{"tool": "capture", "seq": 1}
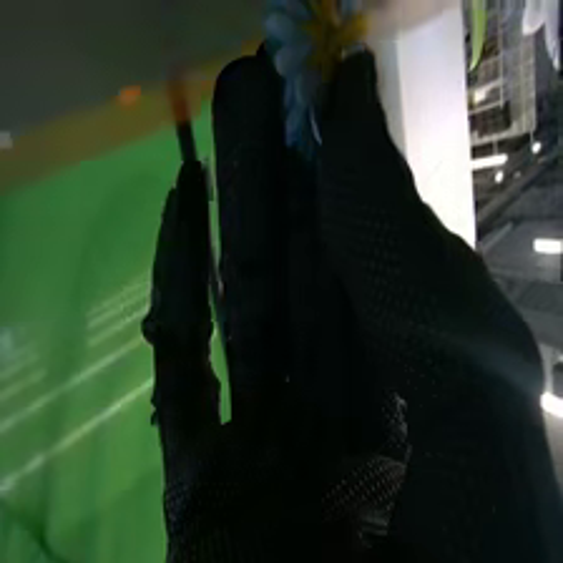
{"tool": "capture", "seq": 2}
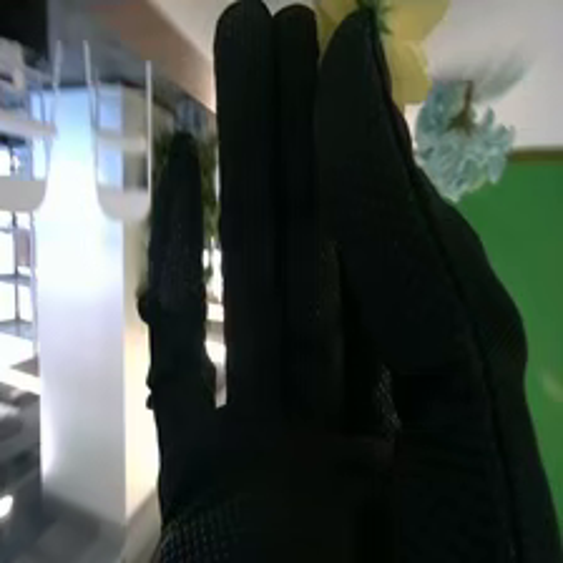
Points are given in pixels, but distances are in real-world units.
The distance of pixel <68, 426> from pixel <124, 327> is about 0.88 meters.
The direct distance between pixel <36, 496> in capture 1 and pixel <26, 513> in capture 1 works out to 0.04 meters.
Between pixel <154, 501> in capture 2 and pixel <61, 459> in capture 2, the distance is 0.94 meters.
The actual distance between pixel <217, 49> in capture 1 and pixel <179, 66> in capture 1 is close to 0.03 meters.
